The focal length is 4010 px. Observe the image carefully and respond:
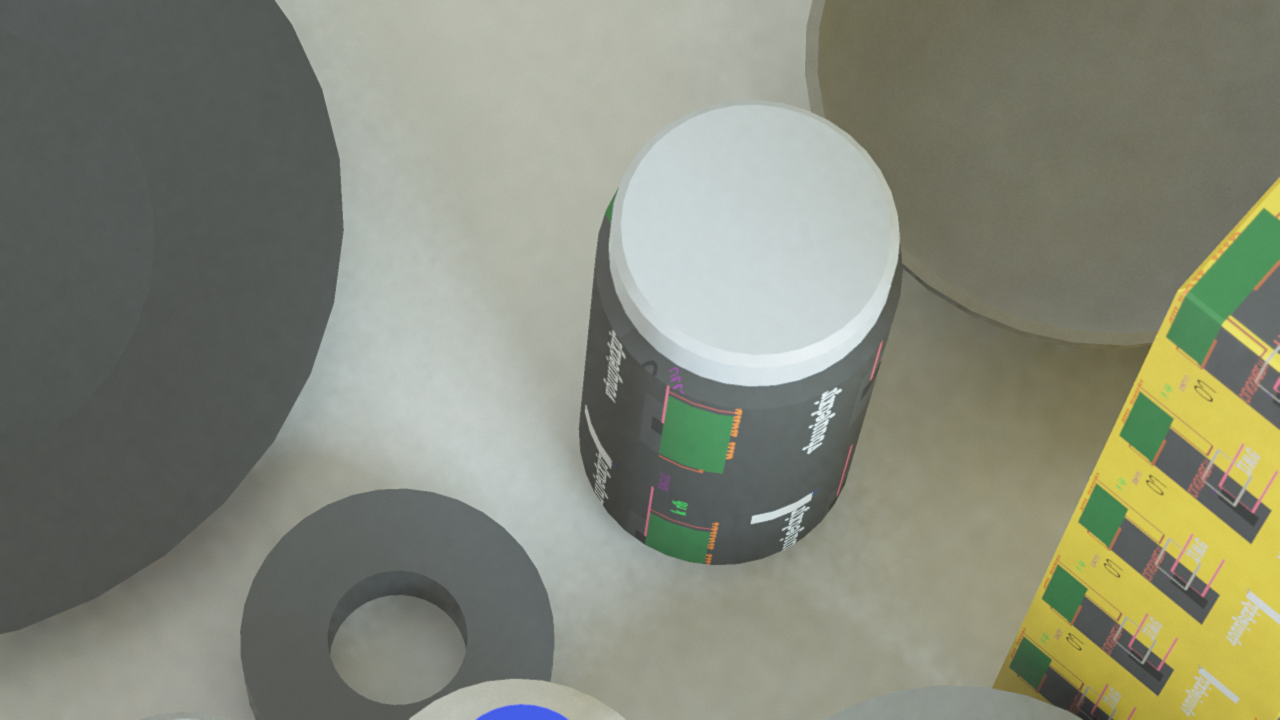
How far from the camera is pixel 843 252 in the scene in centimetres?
83.2

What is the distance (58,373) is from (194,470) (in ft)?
0.151

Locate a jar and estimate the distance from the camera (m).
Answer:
(736, 330), 0.825 m

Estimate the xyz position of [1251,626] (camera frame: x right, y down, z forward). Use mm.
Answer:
(121, 53, 792)

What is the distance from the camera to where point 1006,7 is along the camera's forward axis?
3.265 feet

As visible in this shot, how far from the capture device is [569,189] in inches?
38.54

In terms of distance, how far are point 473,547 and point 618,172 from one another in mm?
110

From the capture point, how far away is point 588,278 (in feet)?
3.185

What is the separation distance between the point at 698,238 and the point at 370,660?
15.9 centimetres

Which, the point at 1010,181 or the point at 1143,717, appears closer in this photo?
the point at 1143,717

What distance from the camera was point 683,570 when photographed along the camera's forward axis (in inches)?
37.24

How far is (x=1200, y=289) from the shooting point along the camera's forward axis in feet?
2.294

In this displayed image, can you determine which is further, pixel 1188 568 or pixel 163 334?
pixel 163 334

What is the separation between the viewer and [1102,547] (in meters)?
0.818

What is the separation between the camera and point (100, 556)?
0.922m

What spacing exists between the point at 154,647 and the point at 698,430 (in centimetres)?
15.6

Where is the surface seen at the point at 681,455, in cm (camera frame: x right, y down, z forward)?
(0.9, 2.1, 87.5)

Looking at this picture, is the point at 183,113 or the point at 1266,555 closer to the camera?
the point at 1266,555
